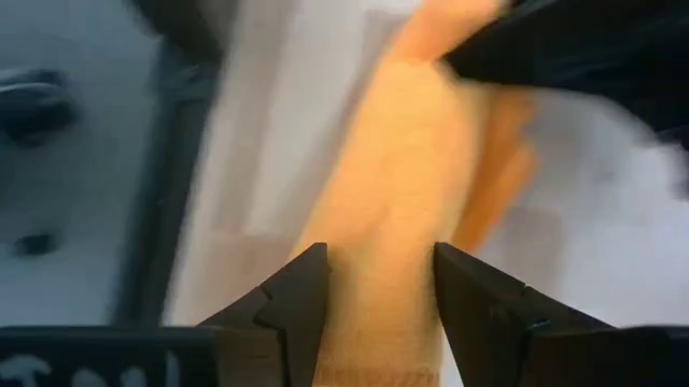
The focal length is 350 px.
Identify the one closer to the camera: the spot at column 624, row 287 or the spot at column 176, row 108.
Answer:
Going with the spot at column 176, row 108.
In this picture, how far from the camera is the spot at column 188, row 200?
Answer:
I'd estimate 14.3 centimeters.
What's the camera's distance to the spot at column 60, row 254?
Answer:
Maybe 13.3 centimeters.
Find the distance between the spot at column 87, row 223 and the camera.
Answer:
It's 13.6 centimeters away.
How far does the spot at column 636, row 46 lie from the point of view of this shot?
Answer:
Its depth is about 11.6 centimeters.
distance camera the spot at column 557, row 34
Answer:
Around 12.7 centimeters.
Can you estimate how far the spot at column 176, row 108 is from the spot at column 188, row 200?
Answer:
About 3.8 centimeters, straight-line.
